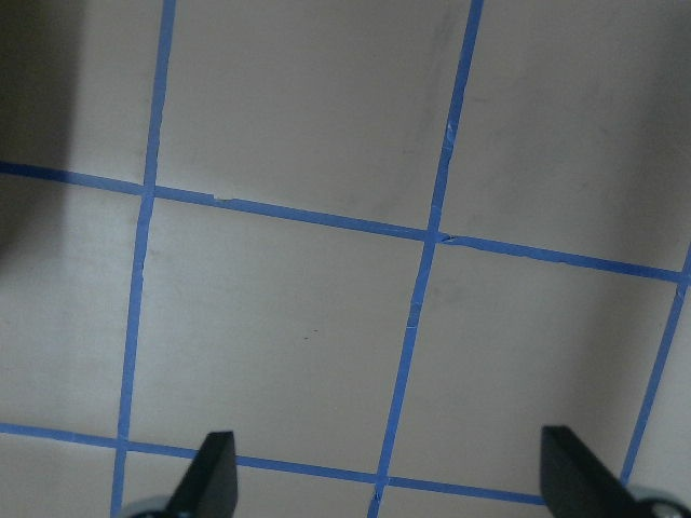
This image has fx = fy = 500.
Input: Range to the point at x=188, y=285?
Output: The point at x=188, y=285 sits about 17.7 in away.
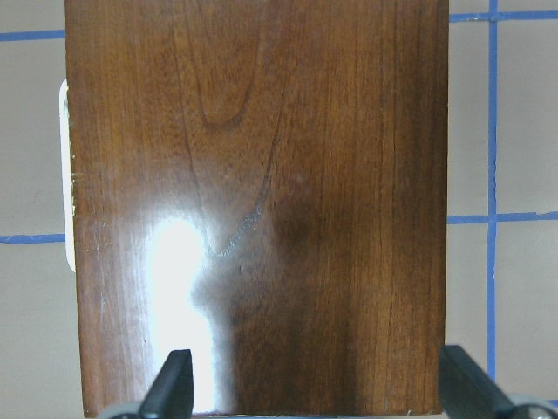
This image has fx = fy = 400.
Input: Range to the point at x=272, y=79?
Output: The point at x=272, y=79 sits about 7.5 in away.
